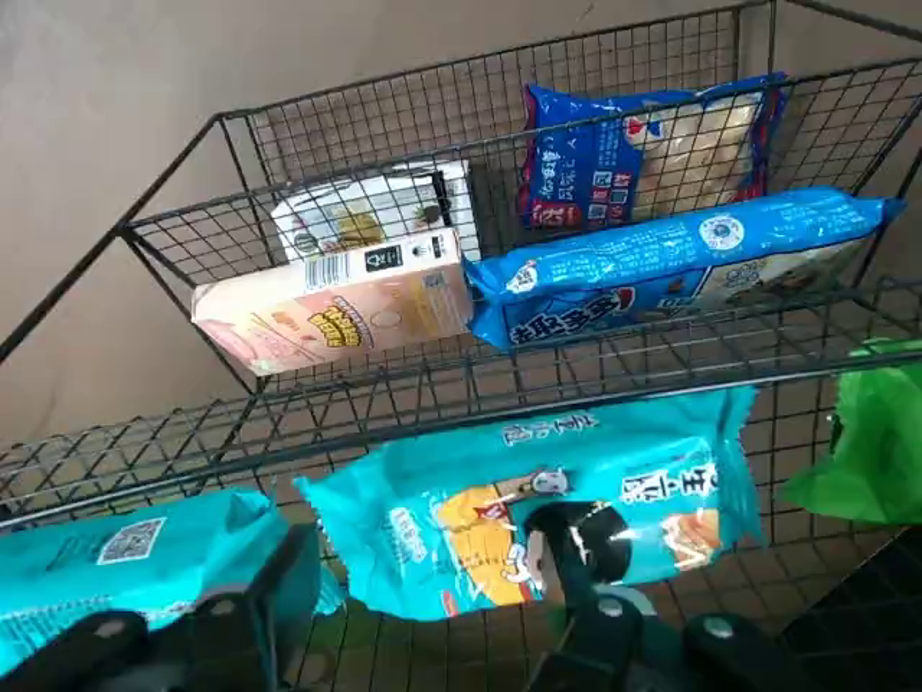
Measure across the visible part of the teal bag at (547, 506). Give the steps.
True span ≈ 11.5 cm
Edges: (332, 544), (747, 471)
Span in pixels = sqrt((747 - 332)^2 + (544 - 471)^2) = 421 px
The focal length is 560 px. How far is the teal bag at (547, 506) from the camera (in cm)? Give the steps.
Distance from the camera = focal length * true span / span in pixels = 560 * 11.5 / 421 = 15.3 cm
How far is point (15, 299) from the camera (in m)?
0.53
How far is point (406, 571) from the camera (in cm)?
15.0
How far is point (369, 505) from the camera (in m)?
0.15
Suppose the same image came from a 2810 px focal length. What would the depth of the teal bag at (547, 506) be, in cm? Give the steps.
Distance from the camera = focal length * true span / span in pixels = 2810 * 11.5 / 421 = 76.8 cm
